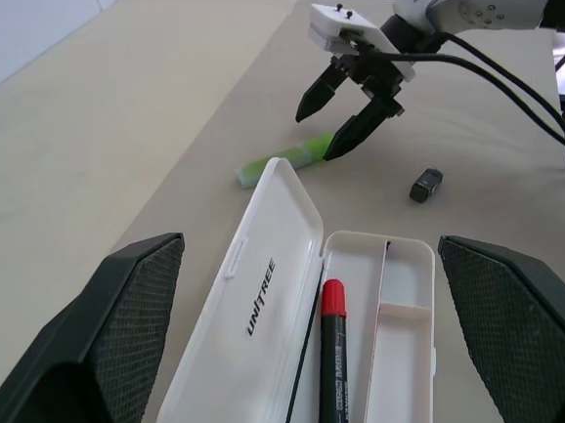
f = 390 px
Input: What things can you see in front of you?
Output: I can see an open white case holding a marker with a red cap, a green cylindrical object, a small dark object, and another robot arm's gripper on a table.
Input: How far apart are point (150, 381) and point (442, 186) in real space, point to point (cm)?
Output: About 33.4 cm.
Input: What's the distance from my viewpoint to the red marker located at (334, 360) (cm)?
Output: Depth: 24.3 cm.
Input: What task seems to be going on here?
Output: Packing items into a white case.
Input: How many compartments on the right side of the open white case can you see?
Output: There are two compartments on the right side of the case.
